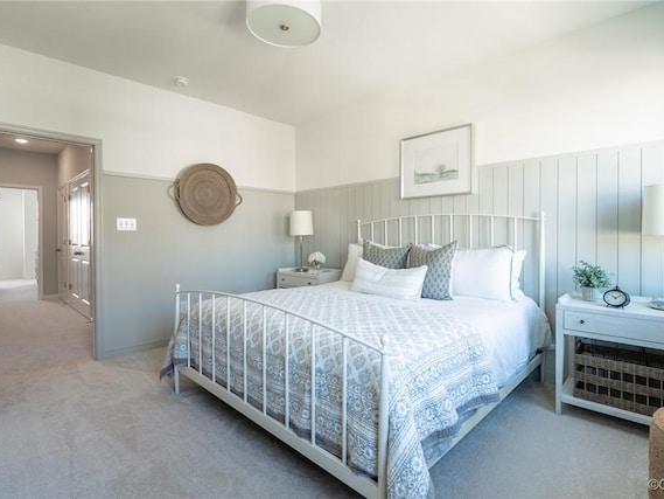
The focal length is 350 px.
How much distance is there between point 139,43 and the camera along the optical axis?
2762 millimetres

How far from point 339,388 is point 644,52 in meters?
2.84

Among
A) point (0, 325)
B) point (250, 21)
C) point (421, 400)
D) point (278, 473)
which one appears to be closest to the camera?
point (421, 400)

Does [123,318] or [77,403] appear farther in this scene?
[123,318]

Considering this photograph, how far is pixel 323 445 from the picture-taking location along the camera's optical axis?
1.47 metres

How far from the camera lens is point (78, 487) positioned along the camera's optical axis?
62.7 inches

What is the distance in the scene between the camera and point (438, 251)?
260 cm

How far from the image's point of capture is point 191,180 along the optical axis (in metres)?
3.74

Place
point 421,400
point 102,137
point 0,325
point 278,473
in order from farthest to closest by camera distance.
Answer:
point 0,325
point 102,137
point 278,473
point 421,400

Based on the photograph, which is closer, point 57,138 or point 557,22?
point 557,22

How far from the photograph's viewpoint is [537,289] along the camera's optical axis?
265 cm

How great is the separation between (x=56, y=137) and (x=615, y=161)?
436 cm

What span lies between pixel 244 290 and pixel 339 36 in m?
2.89

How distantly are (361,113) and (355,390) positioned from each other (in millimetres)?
3266

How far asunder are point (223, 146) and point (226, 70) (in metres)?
1.02

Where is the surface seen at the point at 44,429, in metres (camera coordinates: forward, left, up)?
(2.09, 1.66, -1.04)

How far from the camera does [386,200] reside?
3.62m

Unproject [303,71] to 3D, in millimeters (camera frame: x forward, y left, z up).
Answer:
(3160, 247, 1607)

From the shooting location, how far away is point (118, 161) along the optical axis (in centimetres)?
336

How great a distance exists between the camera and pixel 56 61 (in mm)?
3046

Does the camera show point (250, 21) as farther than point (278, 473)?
Yes

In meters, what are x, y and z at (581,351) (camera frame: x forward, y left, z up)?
(2.23, -1.66, -0.68)

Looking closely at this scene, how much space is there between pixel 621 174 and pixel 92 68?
4328 mm
